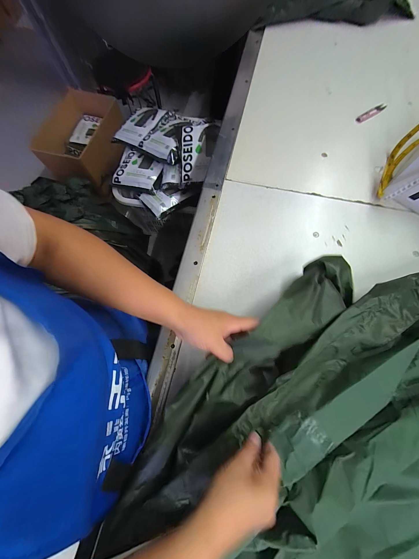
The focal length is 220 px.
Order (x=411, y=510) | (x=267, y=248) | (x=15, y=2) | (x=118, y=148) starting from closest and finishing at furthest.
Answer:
(x=411, y=510) → (x=267, y=248) → (x=118, y=148) → (x=15, y=2)

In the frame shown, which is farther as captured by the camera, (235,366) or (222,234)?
(222,234)

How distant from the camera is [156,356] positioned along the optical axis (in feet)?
1.426

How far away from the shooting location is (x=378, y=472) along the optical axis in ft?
1.014

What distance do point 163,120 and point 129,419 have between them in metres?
1.270

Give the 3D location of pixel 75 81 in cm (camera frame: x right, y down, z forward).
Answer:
(-86.1, -127.2, 144.2)

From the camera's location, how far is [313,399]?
326 mm

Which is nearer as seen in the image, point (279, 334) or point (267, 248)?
point (279, 334)

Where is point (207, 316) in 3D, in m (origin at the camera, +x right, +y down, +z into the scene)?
(-0.003, 0.053, 0.320)

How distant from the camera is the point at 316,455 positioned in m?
0.313

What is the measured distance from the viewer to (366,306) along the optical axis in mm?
362

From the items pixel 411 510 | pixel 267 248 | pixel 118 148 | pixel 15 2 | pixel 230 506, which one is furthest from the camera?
pixel 15 2

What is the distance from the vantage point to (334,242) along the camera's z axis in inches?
20.34

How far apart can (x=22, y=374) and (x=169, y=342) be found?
1.006 feet

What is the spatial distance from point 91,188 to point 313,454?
3.960 ft

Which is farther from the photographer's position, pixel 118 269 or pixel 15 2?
pixel 15 2

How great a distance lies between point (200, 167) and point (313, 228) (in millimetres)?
585

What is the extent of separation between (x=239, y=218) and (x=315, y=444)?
0.447 metres

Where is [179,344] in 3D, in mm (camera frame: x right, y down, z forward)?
(-59, 128, 444)

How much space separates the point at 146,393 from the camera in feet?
1.261

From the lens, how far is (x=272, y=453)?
286 millimetres

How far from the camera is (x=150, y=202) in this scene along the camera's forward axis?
1.011 meters

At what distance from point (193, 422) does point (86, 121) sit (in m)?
1.598
